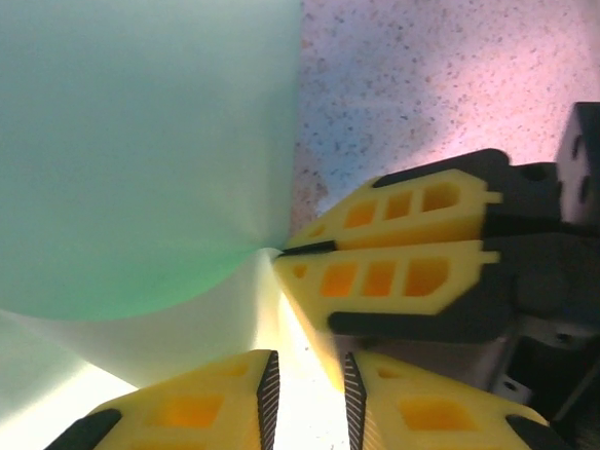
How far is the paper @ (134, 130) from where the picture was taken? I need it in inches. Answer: 3.6 in
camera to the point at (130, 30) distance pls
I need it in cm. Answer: 8.7 cm
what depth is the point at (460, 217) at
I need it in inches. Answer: 3.7 in
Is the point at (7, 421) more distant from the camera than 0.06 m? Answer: yes
